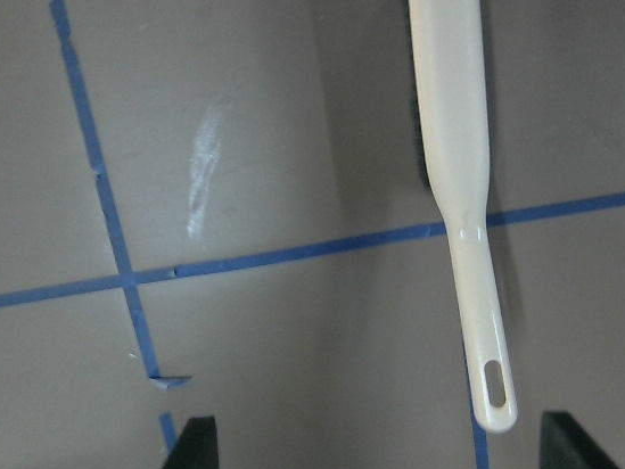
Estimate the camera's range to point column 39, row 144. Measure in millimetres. 306 millimeters
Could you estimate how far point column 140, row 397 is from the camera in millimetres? 337 millimeters
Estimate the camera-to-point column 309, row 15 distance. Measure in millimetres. 284 millimeters
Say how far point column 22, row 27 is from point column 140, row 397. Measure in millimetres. 225 millimeters
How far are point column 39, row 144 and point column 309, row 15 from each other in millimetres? 168 millimeters
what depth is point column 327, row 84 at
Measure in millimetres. 290 millimeters
